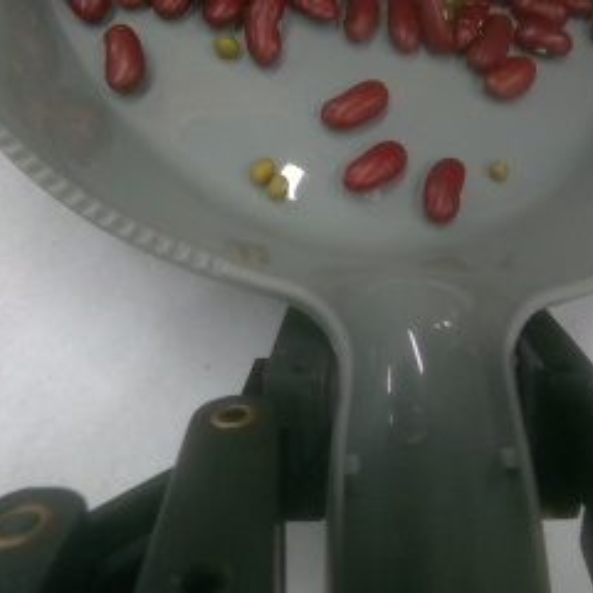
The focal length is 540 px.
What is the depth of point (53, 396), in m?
0.10
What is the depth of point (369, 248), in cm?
10.3
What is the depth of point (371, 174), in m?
0.10
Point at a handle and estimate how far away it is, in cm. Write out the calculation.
Pixel: (436, 532)
Endpoints: (334, 437), (522, 437)
Size in the image = 522 - 334 = 188 px
True size ≈ 2.5 cm
Depth = focal length · true size / size in the image = 540 · 2.5 / 188 = 7.2 cm
